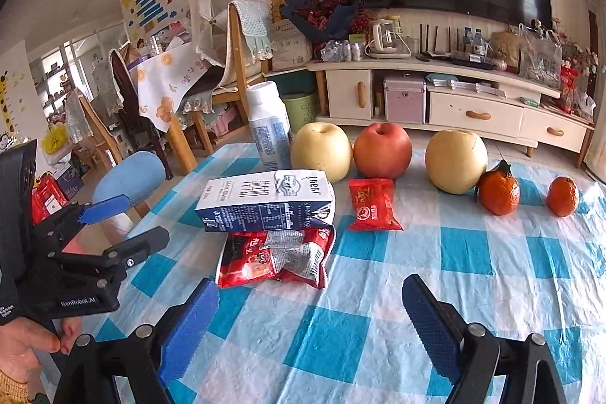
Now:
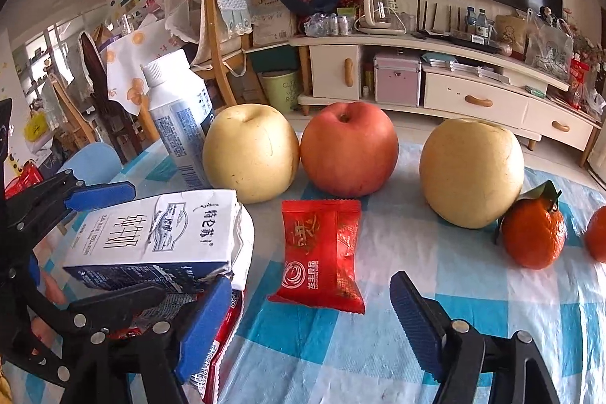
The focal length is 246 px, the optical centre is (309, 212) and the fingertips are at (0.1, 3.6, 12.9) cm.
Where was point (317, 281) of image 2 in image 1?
[377, 215]
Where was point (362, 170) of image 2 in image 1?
[392, 163]
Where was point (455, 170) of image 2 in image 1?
[445, 159]
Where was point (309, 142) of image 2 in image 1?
[360, 147]
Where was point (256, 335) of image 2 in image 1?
[342, 251]
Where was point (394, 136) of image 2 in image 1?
[410, 143]
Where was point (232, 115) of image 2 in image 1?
[313, 128]
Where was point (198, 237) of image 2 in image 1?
[311, 190]
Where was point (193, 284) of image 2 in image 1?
[304, 218]
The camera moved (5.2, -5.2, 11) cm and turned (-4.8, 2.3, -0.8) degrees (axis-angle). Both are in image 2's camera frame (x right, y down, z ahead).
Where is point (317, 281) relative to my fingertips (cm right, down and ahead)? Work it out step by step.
Same point in image 1: (377, 215)
Lens distortion: small
Corrected for the turn = (377, 215) rotated by (4.8, -2.3, 0.8) degrees = (367, 195)
Disparity in y = 195 - 281 = -86 px
Pixels from centre = 195 - 212 = -17 px
Depth = (focal length * move down - pixels from centre * move ahead) / disparity = (246 * (-5.2) - (-17) * 11) / (-86) = (-1279.2 - (-187)) / (-86) = -1092.2 / (-86) = 12.7 cm
Right of the camera = (x - centre x) * depth / focal length = (317 - 309) * 12.7 / 246 = 0.4 cm
Down from the camera = (y - centre y) * depth / focal length = (281 - 212) * 12.7 / 246 = 3.6 cm
From the fingertips = (right, down, depth) - fingertips = (0.4, 3.6, 12.7) - (0.1, 3.6, 12.9) = (0.3, 0.0, -0.2) cm
Between the fingers? yes
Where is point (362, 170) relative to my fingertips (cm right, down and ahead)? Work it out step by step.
Same point in image 1: (392, 163)
Lens distortion: too large to triangulate
Depth by eye: about 16.4 cm
Right of the camera = (x - centre x) * depth / focal length = (362 - 309) * 16.4 / 246 = 3.5 cm
Down from the camera = (y - centre y) * depth / focal length = (170 - 212) * 16.4 / 246 = -2.8 cm
From the fingertips = (right, down, depth) - fingertips = (3.5, -2.8, 16.4) - (0.1, 3.6, 12.9) = (3.4, -6.4, 3.5) cm
Between the fingers? no
